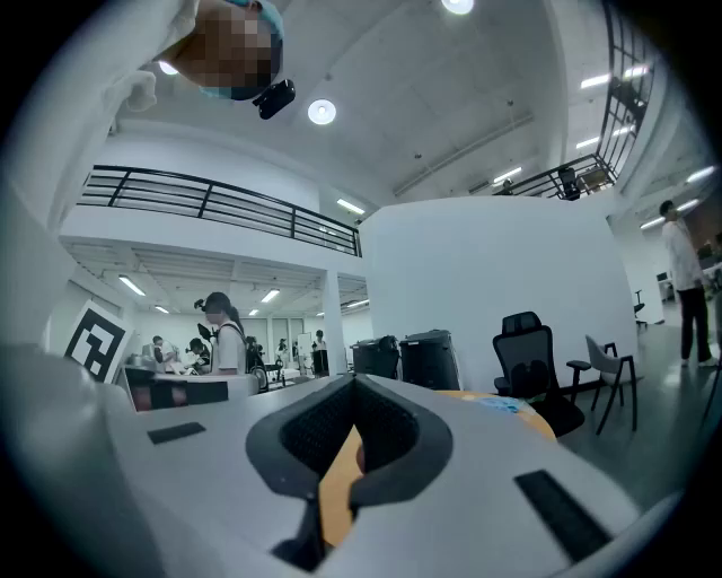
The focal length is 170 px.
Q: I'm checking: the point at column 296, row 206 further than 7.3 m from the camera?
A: No
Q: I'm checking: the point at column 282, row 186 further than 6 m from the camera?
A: No
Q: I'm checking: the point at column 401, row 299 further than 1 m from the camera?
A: Yes
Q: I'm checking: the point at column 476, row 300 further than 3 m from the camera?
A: No
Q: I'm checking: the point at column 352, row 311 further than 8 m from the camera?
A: No
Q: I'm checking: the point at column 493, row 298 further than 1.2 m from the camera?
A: Yes
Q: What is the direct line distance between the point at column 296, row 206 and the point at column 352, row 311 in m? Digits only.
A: 3.62
